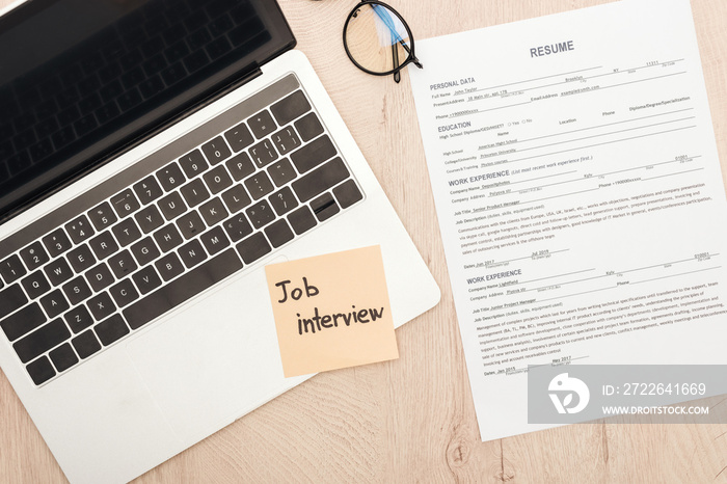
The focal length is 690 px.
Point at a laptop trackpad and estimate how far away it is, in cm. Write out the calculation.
Pixel: (214, 358)
Edge pixels: (162, 410), (268, 296)
Size in pixels = √((268 - 162)² + (410 - 296)²) = 156 px
Real size ≈ 10.8 cm
Depth = focal length · real size / size in pixels = 690 · 10.8 / 156 = 47.8 cm
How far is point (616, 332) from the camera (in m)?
0.499
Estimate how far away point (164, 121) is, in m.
0.477
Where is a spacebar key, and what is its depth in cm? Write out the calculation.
Pixel: (182, 289)
Edge pixels: (127, 321), (238, 257)
Size in pixels = √((238 - 127)² + (321 - 257)²) = 128 px
Real size ≈ 8.8 cm
Depth = focal length · real size / size in pixels = 690 · 8.8 / 128 = 47.4 cm
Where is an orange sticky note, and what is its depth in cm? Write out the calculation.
Pixel: (331, 311)
Edge pixels: (275, 318), (388, 304)
Size in pixels = √((388 - 275)² + (318 - 304)²) = 114 px
Real size ≈ 8.0 cm
Depth = focal length · real size / size in pixels = 690 · 8.0 / 114 = 48.4 cm
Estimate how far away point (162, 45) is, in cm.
46.1
